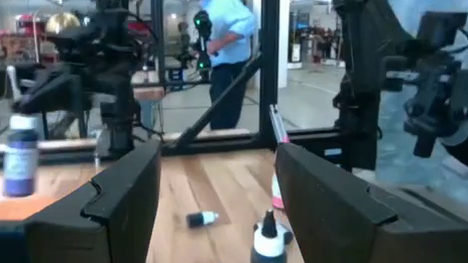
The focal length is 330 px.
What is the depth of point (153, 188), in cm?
9.0
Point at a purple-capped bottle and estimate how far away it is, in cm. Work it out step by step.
Pixel: (21, 154)
Edges: (18, 195), (24, 116)
Size in pixels = sqrt((24 - 18)^2 + (195 - 116)^2) = 79 px
Actual size ≈ 9.1 cm
Depth = focal length * actual size / size in pixels = 330 * 9.1 / 79 = 38.0 cm
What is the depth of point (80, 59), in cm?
45.9
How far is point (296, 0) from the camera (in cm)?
456.5
